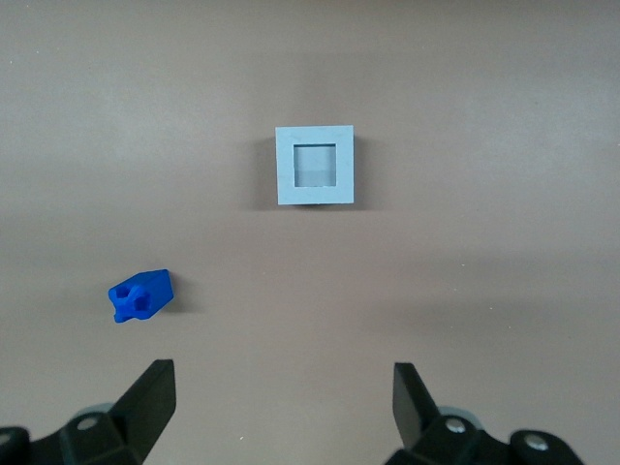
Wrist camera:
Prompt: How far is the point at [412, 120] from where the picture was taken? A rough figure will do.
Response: 51 cm.

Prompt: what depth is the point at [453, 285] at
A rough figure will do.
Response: 54 cm.

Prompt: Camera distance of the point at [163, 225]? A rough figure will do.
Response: 53 cm.

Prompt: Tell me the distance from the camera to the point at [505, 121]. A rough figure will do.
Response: 51 cm.

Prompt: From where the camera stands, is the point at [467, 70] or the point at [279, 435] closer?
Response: The point at [467, 70].

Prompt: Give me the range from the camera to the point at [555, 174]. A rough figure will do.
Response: 52 cm.

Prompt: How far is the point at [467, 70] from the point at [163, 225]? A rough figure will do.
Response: 47 cm.

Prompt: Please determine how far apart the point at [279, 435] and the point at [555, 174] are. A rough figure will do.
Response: 56 cm.

